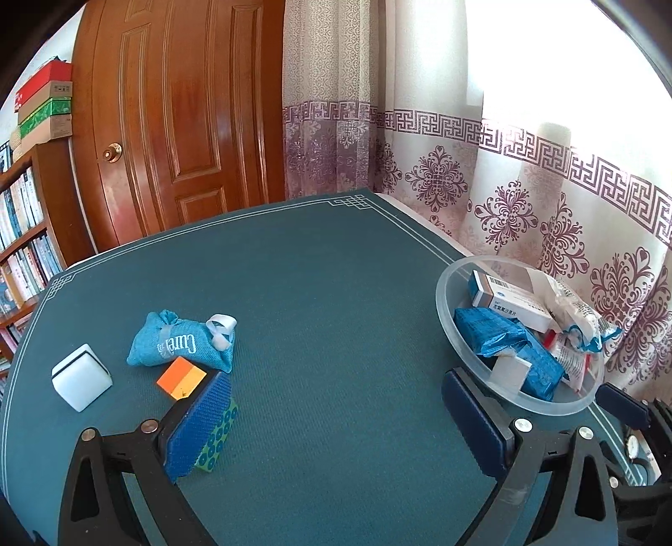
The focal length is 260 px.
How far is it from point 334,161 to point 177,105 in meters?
0.633

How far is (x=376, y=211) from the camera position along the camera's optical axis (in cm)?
46.5

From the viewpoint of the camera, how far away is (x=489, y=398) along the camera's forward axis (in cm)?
8.0

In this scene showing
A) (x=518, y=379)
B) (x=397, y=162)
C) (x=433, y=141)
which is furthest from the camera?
(x=397, y=162)

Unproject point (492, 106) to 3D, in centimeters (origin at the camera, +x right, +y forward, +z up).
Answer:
(21.4, 23.6, 26.1)

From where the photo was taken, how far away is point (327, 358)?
223mm

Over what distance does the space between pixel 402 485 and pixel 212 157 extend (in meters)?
1.006

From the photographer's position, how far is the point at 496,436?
6.2 cm

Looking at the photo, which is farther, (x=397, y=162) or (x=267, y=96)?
(x=267, y=96)

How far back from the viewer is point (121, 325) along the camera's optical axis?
23.3cm

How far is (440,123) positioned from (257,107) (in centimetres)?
66.9

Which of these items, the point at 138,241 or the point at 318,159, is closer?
the point at 138,241

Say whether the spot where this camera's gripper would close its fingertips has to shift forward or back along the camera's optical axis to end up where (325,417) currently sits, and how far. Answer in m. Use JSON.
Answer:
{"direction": "forward", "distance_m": 0.050}

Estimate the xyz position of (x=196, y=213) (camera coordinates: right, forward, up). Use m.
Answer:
(-0.532, 0.837, 0.306)

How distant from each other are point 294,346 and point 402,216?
1.094 feet

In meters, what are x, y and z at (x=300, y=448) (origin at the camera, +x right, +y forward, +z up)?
(-0.027, 0.160, -0.110)

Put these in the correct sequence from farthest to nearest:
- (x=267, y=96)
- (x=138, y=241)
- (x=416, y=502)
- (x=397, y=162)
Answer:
(x=267, y=96) > (x=397, y=162) > (x=138, y=241) > (x=416, y=502)

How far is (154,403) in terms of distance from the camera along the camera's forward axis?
0.171 meters

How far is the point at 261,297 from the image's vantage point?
28.2cm

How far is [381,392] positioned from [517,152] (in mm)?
361

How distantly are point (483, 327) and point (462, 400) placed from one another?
0.390 feet

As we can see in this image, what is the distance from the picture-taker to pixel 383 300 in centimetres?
28.1

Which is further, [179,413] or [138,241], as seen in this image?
[138,241]

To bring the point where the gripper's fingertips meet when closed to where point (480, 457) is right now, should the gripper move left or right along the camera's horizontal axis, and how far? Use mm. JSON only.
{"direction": "right", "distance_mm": 49}

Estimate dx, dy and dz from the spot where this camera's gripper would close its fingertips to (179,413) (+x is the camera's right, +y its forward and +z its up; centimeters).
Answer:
(-5.5, -6.0, -0.6)

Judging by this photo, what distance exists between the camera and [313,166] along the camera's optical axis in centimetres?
53.5

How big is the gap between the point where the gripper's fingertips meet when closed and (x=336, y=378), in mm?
85
